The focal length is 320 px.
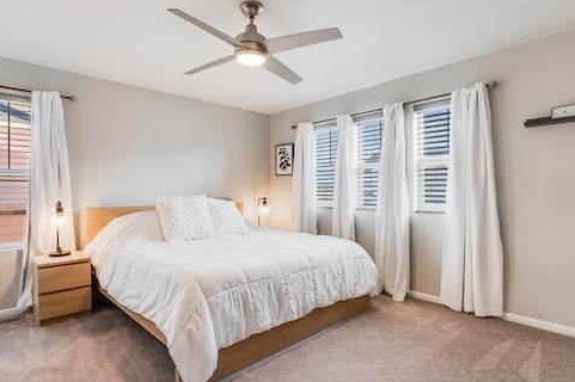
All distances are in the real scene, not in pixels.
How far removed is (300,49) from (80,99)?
7.70ft

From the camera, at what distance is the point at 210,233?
335 cm

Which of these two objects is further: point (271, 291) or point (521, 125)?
point (521, 125)

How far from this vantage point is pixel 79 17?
2214 mm

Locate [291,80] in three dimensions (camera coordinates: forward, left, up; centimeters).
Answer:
(260, -2, 90)

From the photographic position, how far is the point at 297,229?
4.40m

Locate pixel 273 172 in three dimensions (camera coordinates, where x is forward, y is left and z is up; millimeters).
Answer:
(5005, 243, 289)

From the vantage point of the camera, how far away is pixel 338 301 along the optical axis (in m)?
2.75

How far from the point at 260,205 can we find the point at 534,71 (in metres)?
3.50

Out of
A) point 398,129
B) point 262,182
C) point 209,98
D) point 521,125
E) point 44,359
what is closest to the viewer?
point 44,359

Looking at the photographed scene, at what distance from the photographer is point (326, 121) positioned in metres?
4.22

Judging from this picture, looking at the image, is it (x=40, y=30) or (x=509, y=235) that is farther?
(x=509, y=235)

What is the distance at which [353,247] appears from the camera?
9.71 feet

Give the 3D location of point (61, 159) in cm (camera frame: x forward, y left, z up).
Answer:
(301, 222, 31)

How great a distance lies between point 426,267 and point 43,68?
4376mm

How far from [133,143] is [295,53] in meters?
2.12

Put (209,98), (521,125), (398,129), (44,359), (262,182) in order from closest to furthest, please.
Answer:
1. (44,359)
2. (521,125)
3. (398,129)
4. (209,98)
5. (262,182)

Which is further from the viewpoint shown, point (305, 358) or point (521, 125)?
point (521, 125)

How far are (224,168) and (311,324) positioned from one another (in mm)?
2661

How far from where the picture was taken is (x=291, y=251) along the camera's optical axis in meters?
2.55

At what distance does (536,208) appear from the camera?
2.77 meters

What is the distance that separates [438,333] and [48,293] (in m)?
3.27

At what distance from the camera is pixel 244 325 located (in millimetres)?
1971
